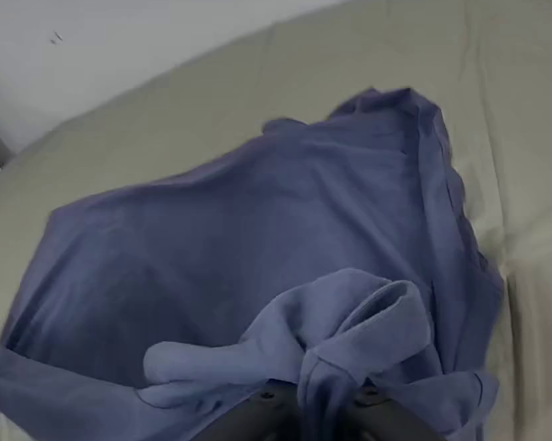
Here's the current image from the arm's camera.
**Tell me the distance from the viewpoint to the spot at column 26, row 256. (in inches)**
23.0 in

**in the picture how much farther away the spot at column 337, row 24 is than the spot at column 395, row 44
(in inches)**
6.5 in

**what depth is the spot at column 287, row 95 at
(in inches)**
20.8 in

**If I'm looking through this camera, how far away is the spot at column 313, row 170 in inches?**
13.5 in

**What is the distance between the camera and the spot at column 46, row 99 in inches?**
47.7 in

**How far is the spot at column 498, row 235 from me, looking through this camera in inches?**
9.6 in

